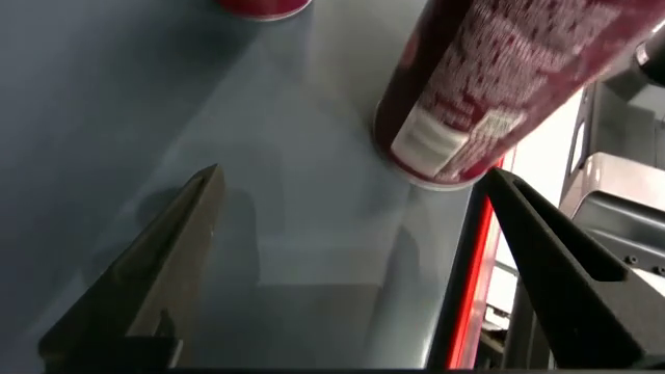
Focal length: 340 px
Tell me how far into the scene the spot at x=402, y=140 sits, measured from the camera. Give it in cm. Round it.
15 cm
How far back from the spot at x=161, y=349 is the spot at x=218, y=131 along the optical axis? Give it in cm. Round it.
11 cm
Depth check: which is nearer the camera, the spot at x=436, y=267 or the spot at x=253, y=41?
the spot at x=436, y=267
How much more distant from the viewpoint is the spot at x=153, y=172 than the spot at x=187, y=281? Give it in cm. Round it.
7 cm
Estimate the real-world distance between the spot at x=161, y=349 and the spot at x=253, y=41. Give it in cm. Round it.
18 cm
